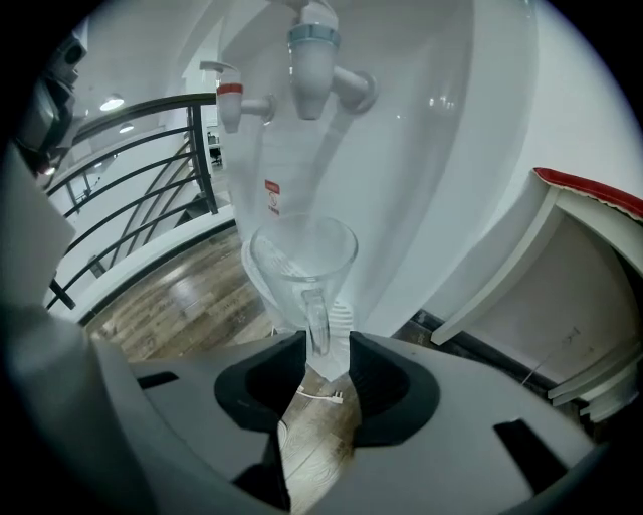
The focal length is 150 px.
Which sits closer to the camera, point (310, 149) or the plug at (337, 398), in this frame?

That's point (310, 149).

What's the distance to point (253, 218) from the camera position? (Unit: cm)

23.3 cm or so.

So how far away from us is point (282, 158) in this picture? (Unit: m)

Around 0.136 m.

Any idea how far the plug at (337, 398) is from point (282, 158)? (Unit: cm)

~66.6 cm

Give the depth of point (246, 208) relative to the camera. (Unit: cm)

Around 22.2 cm.

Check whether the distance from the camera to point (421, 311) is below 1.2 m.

Yep

